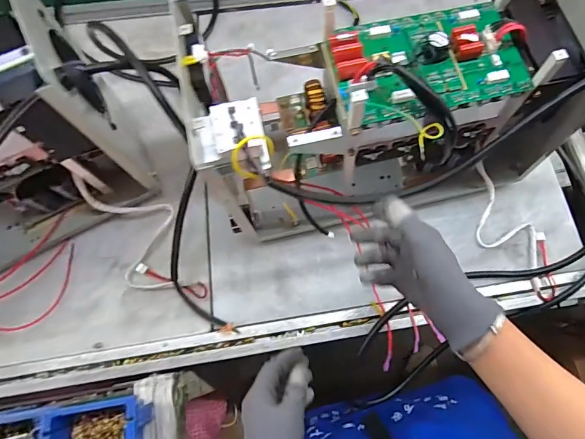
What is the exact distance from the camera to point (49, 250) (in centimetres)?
67.4

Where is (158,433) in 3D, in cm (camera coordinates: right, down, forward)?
(-16.8, 27.1, 58.1)

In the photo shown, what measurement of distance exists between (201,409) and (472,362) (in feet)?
1.68

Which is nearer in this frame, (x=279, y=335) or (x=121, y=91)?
(x=279, y=335)

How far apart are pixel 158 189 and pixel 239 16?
375 mm

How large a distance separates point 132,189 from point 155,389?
297mm

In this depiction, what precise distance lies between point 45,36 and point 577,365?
1.25 m

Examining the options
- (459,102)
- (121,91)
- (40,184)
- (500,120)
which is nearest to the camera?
(459,102)

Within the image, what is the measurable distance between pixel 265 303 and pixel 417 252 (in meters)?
0.31

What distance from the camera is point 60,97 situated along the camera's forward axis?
44.9cm

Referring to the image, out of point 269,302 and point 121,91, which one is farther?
point 121,91

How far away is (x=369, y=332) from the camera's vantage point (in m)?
0.62

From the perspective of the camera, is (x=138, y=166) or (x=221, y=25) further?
(x=221, y=25)

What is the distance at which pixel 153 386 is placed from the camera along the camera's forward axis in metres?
0.59

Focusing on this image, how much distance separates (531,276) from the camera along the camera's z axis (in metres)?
0.61

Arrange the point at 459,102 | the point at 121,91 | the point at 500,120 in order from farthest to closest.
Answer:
the point at 121,91 → the point at 500,120 → the point at 459,102

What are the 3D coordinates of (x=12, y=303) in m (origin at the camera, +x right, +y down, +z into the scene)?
(-0.382, 0.112, 0.638)

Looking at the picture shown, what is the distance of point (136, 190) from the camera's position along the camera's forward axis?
2.265 feet

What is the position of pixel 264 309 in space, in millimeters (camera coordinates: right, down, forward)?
(-38, 132, 641)

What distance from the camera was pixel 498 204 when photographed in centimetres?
65.2

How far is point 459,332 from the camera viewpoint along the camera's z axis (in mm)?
383

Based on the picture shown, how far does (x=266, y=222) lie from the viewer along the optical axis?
26.20 inches

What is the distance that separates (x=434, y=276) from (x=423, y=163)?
30.2cm
